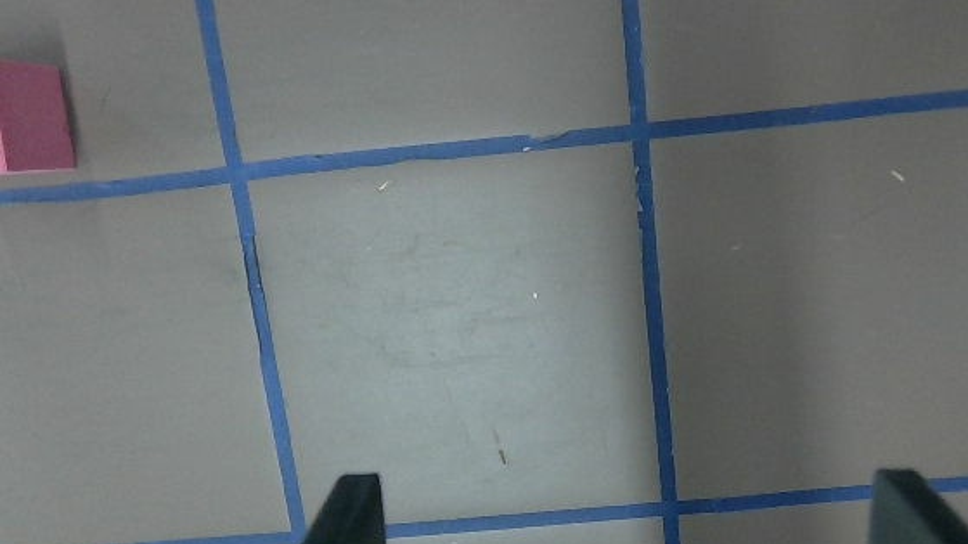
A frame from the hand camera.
To point the jaws dead-on at the pinkish-red block, how much should they move horizontally and vertically in the tool frame (cm)?
Answer: left 31.6 centimeters; up 5.8 centimeters
Determine if the end effector, advanced 50 centimeters along its pointing direction, would still be short of the pinkish-red block. (Y/N)
Answer: N
